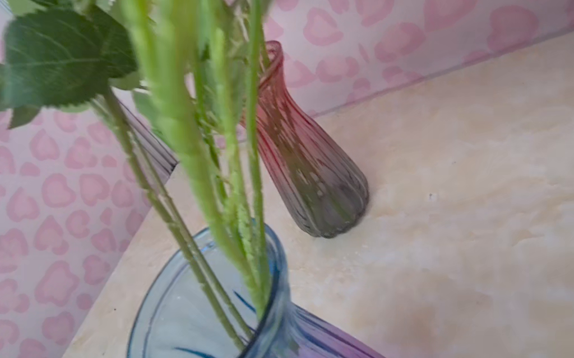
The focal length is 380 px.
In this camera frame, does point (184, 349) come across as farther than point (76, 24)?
Yes

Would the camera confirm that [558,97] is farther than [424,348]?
Yes

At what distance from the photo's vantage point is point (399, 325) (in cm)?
35.7

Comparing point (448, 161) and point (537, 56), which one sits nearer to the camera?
point (448, 161)

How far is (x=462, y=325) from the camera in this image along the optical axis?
0.328 meters

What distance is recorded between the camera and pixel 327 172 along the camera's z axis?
1.432ft

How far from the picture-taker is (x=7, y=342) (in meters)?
0.668

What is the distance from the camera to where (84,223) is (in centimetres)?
81.7

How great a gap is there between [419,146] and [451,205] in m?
0.105

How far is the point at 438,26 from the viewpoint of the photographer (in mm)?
556

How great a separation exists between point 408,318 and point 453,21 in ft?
1.294

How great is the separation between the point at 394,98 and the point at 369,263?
277 mm

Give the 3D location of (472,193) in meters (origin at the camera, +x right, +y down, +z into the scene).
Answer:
(0.191, 0.015, 0.408)

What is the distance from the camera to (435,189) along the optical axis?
1.439 ft

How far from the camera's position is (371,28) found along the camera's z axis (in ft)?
1.930

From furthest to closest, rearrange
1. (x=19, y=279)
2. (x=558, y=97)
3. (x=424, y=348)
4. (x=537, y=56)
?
(x=19, y=279), (x=537, y=56), (x=558, y=97), (x=424, y=348)

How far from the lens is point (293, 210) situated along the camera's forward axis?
0.465 metres

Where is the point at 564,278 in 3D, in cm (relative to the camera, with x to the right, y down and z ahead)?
(21.6, 7.4, 31.2)

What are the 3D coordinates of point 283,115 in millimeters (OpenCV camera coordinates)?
(-5, -62, 399)

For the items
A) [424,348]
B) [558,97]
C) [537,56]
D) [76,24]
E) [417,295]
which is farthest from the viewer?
[537,56]

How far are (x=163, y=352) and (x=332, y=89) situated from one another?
1.846 feet

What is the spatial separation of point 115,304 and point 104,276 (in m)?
0.190

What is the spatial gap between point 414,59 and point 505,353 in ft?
1.393
